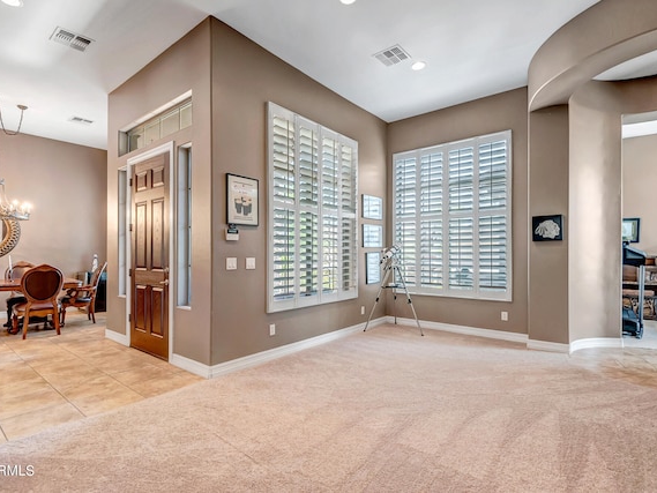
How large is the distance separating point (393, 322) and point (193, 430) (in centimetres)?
423

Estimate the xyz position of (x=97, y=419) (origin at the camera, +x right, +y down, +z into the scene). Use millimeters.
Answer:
(-1672, 1252, 2592)

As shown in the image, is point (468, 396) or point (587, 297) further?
point (587, 297)

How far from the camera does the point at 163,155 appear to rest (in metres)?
4.13

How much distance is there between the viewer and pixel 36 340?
16.2ft

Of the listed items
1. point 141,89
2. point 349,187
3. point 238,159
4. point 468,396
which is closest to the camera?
point 468,396

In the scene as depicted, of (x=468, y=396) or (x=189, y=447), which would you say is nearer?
(x=189, y=447)

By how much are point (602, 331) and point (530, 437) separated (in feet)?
10.7

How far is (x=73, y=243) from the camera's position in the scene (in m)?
7.46

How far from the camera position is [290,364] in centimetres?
391

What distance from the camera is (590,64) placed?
354cm

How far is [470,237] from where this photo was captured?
541cm

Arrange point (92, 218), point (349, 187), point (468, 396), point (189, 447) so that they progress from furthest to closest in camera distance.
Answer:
point (92, 218) > point (349, 187) > point (468, 396) > point (189, 447)

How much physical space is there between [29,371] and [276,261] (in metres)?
2.73

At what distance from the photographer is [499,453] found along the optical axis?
2.23 metres

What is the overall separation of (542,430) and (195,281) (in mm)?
3160

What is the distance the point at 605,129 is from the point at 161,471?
5983 millimetres

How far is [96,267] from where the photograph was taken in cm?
745

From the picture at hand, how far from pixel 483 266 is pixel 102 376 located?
193 inches

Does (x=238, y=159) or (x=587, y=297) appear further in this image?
(x=587, y=297)

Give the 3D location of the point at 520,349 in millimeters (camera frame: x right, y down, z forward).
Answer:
(2393, 1287, 4619)

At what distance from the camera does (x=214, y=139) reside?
11.6 feet

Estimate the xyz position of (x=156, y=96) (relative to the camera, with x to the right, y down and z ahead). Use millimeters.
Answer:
(-2014, -1753, 4205)
